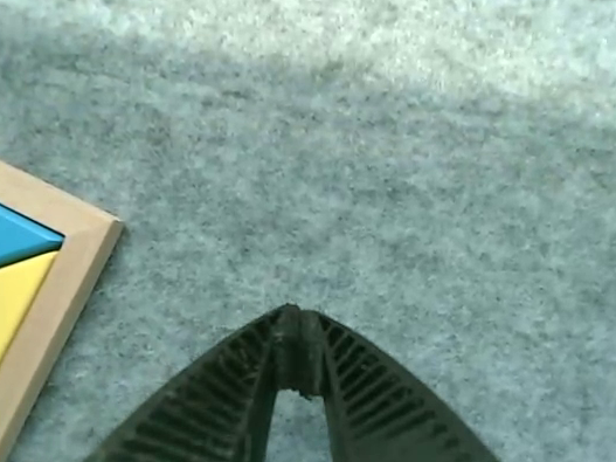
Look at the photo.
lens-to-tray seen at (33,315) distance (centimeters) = 14.9
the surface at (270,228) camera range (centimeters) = 15.4
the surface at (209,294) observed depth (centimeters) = 15.5
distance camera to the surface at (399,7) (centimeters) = 15.5
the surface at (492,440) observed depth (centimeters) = 14.7
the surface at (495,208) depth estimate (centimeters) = 15.0
